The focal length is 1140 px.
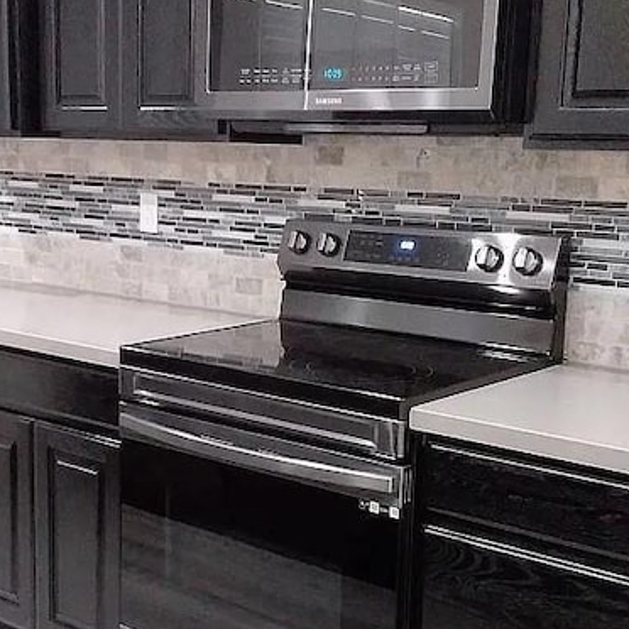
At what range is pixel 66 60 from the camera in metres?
3.01

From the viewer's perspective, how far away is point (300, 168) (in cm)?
297

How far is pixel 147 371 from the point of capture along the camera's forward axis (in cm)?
245

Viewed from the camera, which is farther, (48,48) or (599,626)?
(48,48)

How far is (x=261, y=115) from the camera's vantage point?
2.59 m

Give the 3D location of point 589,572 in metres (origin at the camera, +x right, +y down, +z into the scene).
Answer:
(0.46, 0.43, 1.92)

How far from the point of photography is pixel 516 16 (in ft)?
7.35

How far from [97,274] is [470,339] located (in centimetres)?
135

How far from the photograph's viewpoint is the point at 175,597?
8.13ft

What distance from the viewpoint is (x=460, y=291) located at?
103 inches

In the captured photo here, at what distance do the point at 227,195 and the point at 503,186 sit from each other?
2.72 feet

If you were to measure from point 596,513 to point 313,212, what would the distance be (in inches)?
50.7

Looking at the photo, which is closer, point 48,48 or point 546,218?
point 546,218

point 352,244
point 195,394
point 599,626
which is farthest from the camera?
point 352,244

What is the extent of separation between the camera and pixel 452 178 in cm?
269

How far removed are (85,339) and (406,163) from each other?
87 cm

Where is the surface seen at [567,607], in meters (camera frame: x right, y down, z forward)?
(0.43, 0.50, 1.94)

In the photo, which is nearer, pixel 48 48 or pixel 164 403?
pixel 164 403

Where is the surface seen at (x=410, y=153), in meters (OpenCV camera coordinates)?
(0.23, -0.38, 2.76)

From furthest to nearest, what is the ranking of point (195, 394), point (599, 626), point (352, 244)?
point (352, 244) > point (195, 394) > point (599, 626)

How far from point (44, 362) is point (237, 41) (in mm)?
878

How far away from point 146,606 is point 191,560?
200 millimetres

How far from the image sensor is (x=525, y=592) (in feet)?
6.52
